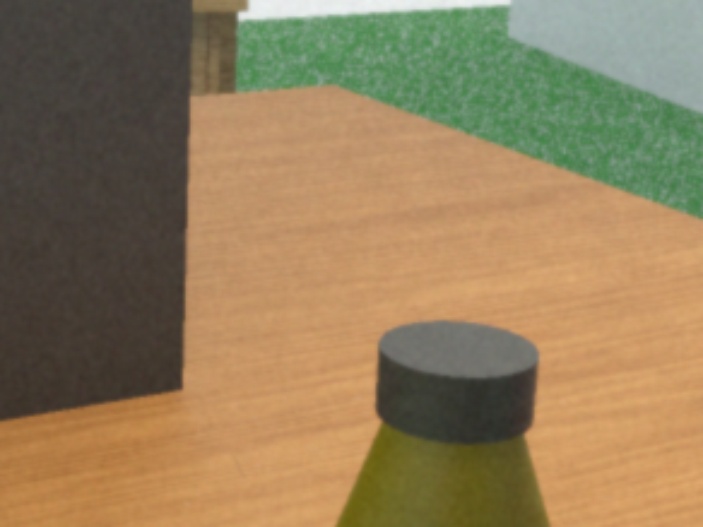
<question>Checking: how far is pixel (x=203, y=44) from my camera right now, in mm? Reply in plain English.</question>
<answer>Looks like 2067 millimeters.</answer>
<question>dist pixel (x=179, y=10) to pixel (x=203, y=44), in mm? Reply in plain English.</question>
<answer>Estimated: 1475 millimeters.</answer>
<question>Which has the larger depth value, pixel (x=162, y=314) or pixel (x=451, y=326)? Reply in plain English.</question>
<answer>The farther one is pixel (x=162, y=314).</answer>
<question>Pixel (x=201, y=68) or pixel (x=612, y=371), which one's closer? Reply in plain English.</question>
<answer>I'd say pixel (x=612, y=371).</answer>
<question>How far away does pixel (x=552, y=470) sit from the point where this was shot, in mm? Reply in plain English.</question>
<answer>604 millimeters from the camera.</answer>
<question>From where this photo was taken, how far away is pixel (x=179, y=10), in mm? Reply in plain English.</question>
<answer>Roughly 608 millimeters.</answer>
